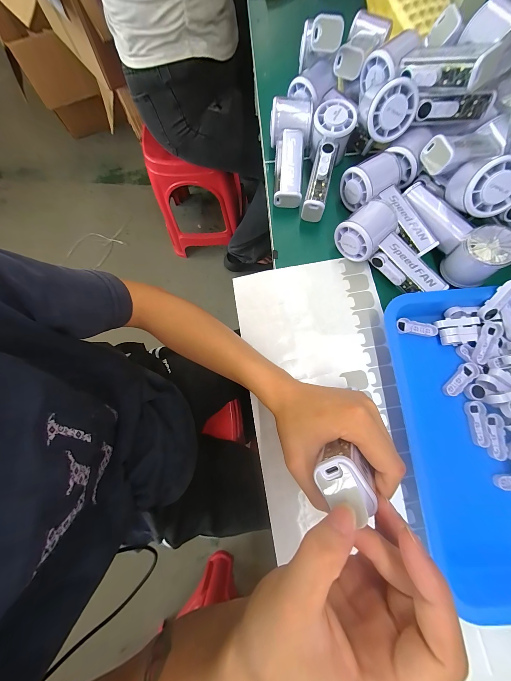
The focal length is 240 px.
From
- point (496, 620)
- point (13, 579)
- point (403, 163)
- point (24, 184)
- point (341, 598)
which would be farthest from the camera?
point (24, 184)

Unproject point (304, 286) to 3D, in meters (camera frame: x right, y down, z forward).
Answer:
(0.069, -0.077, 0.338)

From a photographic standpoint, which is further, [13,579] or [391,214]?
[391,214]

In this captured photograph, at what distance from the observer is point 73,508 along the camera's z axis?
0.764ft

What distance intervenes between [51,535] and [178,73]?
32.97 inches

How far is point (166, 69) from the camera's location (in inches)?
20.86

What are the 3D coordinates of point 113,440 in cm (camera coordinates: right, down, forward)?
(-19.7, 13.9, 33.1)

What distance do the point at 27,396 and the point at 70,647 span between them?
1.455 ft

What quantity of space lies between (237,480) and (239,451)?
5.4 centimetres

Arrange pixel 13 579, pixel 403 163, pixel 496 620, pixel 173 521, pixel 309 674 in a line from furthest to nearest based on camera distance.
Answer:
pixel 173 521 → pixel 403 163 → pixel 496 620 → pixel 13 579 → pixel 309 674

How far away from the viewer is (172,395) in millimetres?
429

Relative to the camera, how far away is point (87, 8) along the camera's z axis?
24.70 inches

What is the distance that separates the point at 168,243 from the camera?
1.175 metres

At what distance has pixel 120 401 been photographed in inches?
14.07

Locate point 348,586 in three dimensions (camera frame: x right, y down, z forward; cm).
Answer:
(6.0, 15.8, 15.4)

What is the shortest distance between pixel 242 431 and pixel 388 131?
62.1 cm

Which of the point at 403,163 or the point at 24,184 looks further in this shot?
the point at 24,184

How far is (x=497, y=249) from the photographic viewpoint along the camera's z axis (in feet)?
0.910

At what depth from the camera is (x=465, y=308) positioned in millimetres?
299

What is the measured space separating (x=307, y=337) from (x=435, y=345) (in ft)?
0.537

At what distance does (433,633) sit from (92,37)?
1.323m

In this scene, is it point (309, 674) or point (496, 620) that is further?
point (496, 620)

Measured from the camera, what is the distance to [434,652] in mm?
101
